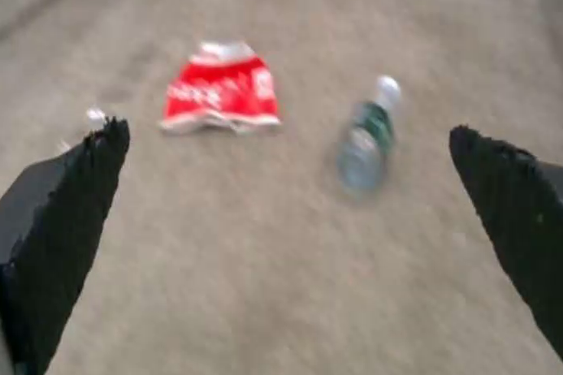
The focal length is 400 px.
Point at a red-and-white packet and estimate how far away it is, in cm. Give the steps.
Position in the image: (223, 88)
Opposite edges: (168, 88), (273, 86)
Span in the image = sqrt((273 - 168)^2 + (88 - 86)^2) = 105 px
Actual span ≈ 15.1 cm
Depth = focal length * actual span / span in the image = 400 * 15.1 / 105 = 57.5 cm
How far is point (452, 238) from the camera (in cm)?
44.1
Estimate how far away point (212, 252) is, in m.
0.432
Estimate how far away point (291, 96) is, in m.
0.608
